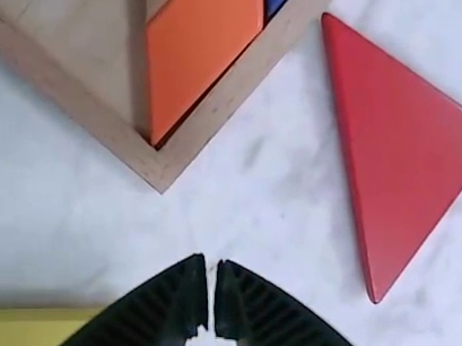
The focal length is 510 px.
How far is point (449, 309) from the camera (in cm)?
18.6
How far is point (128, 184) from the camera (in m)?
0.170
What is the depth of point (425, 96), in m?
0.162
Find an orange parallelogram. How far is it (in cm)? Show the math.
Pixel: (210, 20)
Endpoints: (169, 1), (234, 59)
Apparent span = √((234 − 169)² + (59 − 1)²) = 87 px
True span ≈ 2.5 cm
Depth = focal length × true span ÷ apparent span = 510 × 2.5 ÷ 87 = 14.7 cm
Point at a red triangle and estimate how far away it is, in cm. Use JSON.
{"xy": [413, 146], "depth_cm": 16.5}
